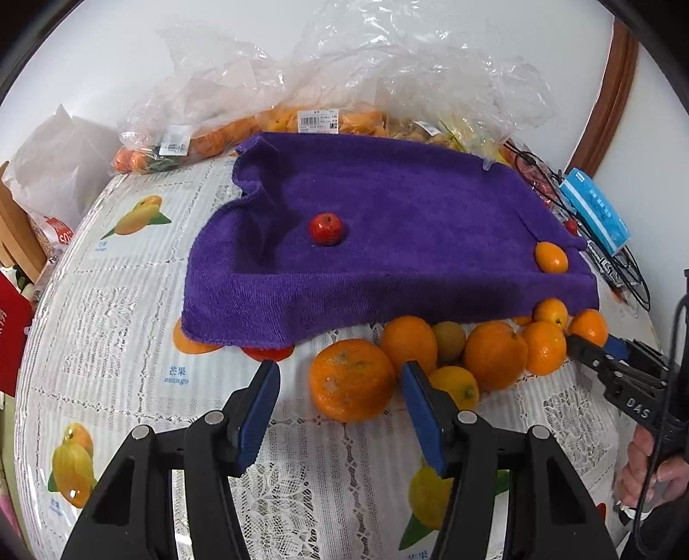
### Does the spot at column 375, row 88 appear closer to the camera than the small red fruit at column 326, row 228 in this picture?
no

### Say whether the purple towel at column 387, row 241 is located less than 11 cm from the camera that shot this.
no

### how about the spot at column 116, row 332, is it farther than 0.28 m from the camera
no

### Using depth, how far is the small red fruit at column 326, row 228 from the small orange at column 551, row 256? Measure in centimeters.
around 21.7 cm

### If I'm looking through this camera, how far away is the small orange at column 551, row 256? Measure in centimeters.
around 19.5 cm

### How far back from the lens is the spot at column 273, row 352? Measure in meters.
around 0.149 m

